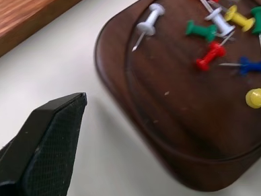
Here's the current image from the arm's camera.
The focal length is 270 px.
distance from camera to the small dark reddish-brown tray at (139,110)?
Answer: about 114 millimetres
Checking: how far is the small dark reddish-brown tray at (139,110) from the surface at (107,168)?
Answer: about 28 millimetres
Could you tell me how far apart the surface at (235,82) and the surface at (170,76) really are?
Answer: about 32 millimetres
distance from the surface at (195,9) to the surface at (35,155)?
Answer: about 96 millimetres
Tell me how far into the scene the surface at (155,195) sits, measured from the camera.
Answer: about 117 millimetres
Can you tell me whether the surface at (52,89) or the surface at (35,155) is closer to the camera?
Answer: the surface at (35,155)
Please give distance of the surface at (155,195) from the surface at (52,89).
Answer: about 64 millimetres
